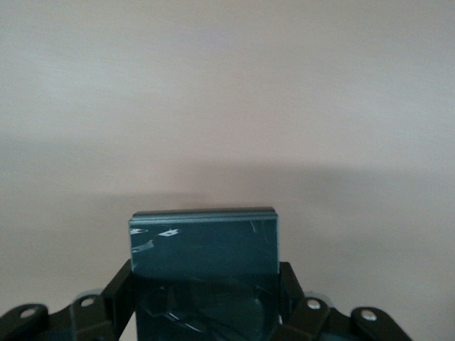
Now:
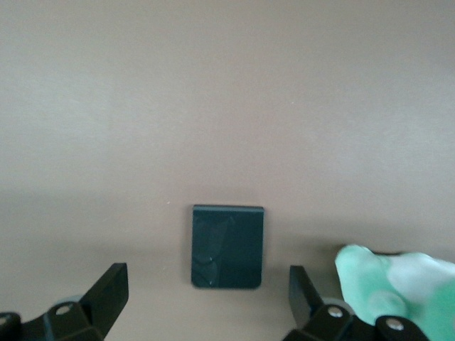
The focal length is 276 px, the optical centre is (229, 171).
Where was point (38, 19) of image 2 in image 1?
out of view
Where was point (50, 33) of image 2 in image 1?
[206, 19]
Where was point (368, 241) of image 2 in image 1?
out of view
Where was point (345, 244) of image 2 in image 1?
out of view
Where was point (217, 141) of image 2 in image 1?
[423, 171]
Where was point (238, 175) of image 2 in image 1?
[443, 213]
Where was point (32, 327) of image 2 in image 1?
on the gripper
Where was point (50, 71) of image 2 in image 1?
[207, 76]
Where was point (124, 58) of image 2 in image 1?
[310, 58]
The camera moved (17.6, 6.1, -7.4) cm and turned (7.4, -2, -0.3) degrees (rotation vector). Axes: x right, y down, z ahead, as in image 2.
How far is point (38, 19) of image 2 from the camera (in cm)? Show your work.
Match in image 1: out of view, so can't triangulate
Depth by eye ≈ 28.0 cm
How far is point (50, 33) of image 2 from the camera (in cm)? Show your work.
Match in image 1: (206, 19)
Lens distortion: small
Without the rotation = (206, 19) rotated by (-7.4, 2, 0.3) degrees = (217, 63)
Disparity in x = 217 - 50 = 167 px
Pixels from centre = 217 - 229 = -12 px
Depth = (focal length · move right - pixels from centre · move ahead) / disparity = (276 · 17.6 - (-12) · (-7.4)) / 167 = (4857.6 - 88.8) / 167 = 4768.8 / 167 = 28.6 cm
